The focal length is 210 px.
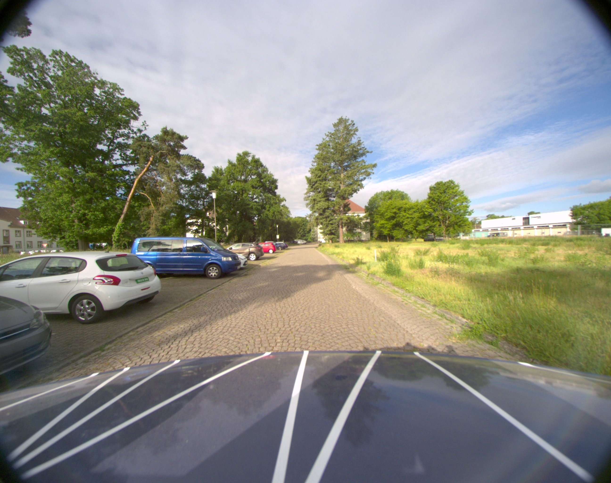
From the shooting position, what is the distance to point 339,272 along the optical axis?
456 inches

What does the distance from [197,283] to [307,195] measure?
48210 mm

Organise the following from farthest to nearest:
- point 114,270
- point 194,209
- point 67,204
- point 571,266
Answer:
point 194,209 > point 67,204 > point 571,266 > point 114,270

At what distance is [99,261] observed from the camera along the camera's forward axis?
196 inches

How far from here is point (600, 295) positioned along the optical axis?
17.9 ft

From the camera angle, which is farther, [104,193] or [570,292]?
[104,193]

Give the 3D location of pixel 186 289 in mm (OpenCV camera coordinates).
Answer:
(-4682, 1761, 8333)

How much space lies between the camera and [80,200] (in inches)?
1113

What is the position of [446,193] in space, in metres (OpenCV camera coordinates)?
(24.89, -8.94, 38.12)

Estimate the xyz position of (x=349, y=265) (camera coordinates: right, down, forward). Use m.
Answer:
(2.71, 1.35, 13.66)

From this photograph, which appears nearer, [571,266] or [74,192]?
[571,266]

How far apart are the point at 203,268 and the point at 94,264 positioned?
16.1 ft

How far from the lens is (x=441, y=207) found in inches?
1506

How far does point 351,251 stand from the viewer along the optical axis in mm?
24652

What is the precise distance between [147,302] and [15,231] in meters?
115

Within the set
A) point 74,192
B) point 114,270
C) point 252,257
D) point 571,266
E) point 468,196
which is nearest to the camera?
point 114,270

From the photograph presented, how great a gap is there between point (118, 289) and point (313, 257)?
1637 centimetres

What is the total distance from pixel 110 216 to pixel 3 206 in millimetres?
85001

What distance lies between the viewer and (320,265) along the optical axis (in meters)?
14.5

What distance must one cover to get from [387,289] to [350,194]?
4494cm

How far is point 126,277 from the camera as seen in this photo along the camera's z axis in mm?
4953

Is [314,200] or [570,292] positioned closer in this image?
[570,292]

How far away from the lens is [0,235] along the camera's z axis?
2686 inches
